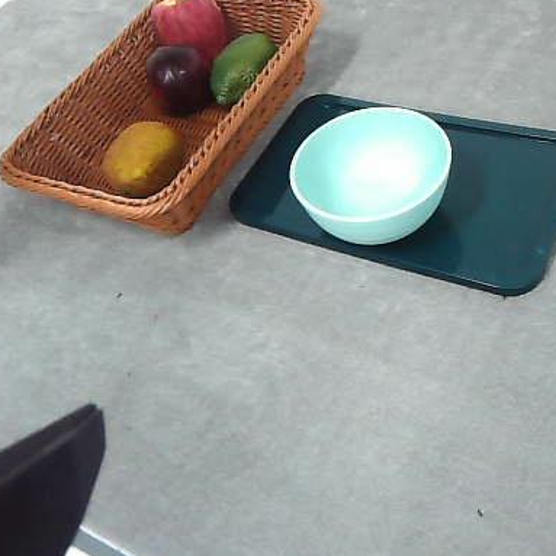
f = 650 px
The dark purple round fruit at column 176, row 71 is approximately 5 cm in width.
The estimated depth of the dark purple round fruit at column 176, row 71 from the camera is 59 cm.
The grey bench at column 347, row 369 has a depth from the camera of 44 cm.
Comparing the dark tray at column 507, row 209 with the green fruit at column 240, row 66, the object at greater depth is the green fruit.
